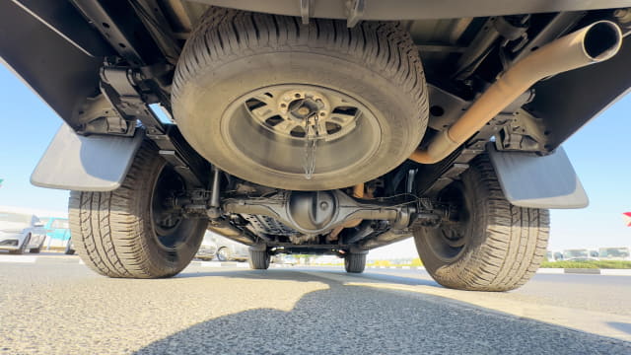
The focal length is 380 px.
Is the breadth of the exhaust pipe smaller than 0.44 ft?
yep
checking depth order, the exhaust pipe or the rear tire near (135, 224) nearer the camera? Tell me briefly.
The exhaust pipe, I think.
